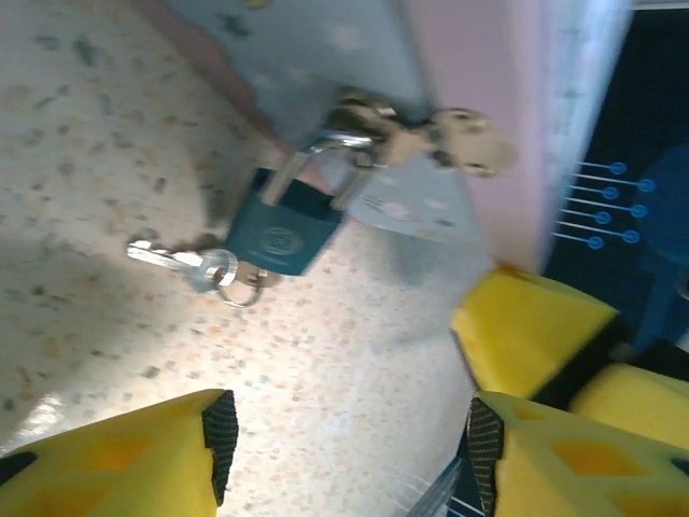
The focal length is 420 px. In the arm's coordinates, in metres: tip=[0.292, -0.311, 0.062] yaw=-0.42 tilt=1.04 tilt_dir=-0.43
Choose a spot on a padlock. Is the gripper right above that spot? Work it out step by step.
Padlock: pixel (285, 232)
Where the gripper would land: (193, 337)
Gap right in the image ≈ 0.020 m
Gap up in the image ≈ 0.030 m
Image right, in the arm's axes = (cos(yaw), sin(yaw)) = (cos(-0.42), sin(-0.42)) = (0.913, -0.408)
Image up, in the arm's axes = (-sin(yaw), cos(yaw)) = (0.408, 0.913)
Move = gap right × image right + gap up × image up = 0.020 × (0.913, -0.408) + 0.030 × (0.408, 0.913) = (0.030, 0.019) m
Target = tip + move = (0.292, -0.311) + (0.030, 0.019) = (0.322, -0.292) m
Distance to move = √(0.030² + 0.019²) = 0.036 m
Lined up (within 0.02 m)? 0.036 ≥ 0.02, so no
